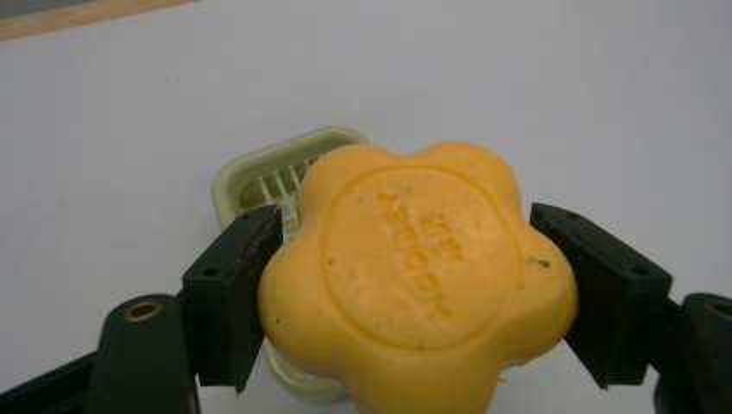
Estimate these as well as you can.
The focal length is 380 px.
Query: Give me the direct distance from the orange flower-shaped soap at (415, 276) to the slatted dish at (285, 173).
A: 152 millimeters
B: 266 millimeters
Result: A
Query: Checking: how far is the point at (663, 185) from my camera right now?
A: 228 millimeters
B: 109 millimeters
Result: A
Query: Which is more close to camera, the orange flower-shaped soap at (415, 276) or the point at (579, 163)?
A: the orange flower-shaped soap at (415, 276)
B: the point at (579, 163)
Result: A
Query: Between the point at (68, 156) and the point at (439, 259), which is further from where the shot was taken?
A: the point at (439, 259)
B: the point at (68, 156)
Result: B
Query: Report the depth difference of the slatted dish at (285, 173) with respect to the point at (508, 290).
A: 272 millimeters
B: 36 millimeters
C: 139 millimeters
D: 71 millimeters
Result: C
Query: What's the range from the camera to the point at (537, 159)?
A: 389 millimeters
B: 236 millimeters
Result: B
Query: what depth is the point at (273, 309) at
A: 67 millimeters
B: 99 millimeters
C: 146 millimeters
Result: A
